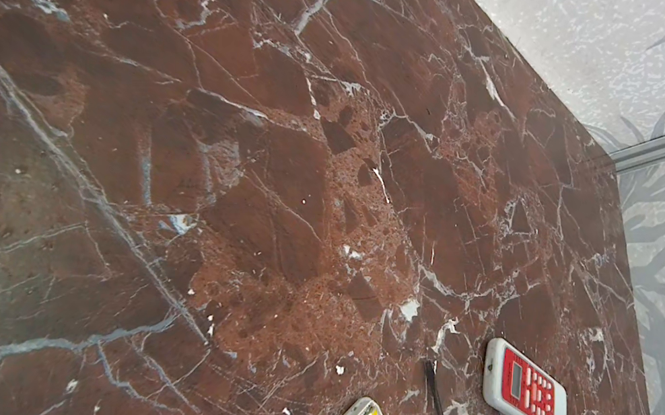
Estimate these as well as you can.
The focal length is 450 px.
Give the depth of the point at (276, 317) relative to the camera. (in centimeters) Approx. 26.6 cm.
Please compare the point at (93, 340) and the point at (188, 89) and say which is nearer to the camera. The point at (93, 340).
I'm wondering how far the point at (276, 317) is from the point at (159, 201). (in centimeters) Approx. 8.5 cm.
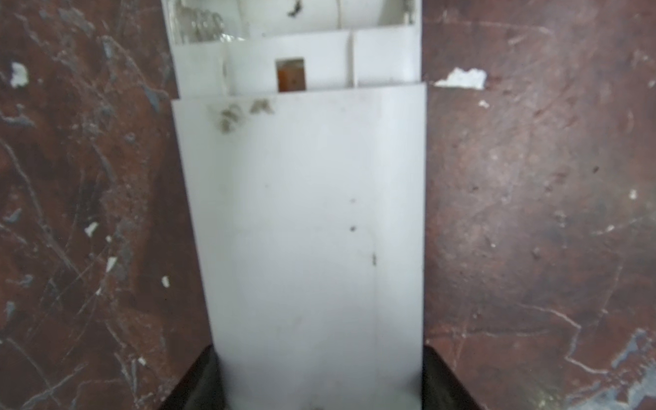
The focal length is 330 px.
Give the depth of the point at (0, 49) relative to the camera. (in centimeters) Approx. 8.3 cm.
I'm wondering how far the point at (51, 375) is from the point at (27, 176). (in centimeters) Approx. 6.8 cm.
